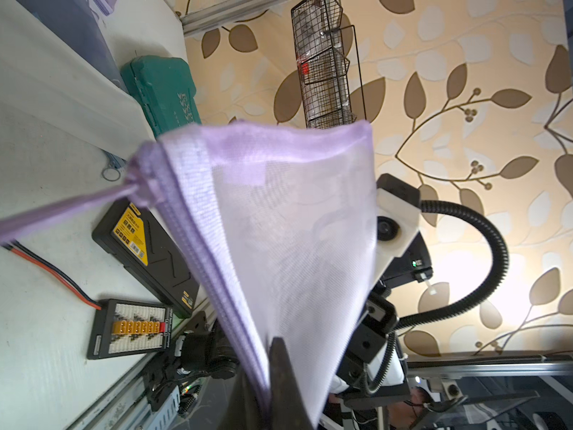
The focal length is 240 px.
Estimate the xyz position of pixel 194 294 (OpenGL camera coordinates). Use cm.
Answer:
(-19.3, -15.7, -49.0)

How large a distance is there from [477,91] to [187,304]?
2.702 ft

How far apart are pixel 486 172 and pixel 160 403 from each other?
33.39 inches

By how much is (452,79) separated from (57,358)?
906 millimetres

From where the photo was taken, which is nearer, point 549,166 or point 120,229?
point 120,229

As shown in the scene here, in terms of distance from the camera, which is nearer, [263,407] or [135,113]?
[263,407]

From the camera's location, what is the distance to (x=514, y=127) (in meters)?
0.64

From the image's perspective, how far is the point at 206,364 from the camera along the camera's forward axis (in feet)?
1.38

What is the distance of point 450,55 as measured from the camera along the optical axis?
25.07 inches

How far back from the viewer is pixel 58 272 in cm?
25.2

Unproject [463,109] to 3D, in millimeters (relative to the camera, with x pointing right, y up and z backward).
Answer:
(441, 247, -644)

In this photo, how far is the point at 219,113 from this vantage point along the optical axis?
0.72 meters

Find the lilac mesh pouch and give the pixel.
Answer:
(277, 223)

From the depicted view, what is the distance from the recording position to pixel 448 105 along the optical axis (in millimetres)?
647

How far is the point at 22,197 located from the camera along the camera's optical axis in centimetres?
23.1

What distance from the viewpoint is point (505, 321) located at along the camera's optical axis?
67.5 centimetres

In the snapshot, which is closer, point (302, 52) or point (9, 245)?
point (9, 245)

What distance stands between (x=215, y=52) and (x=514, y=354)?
1.13 m
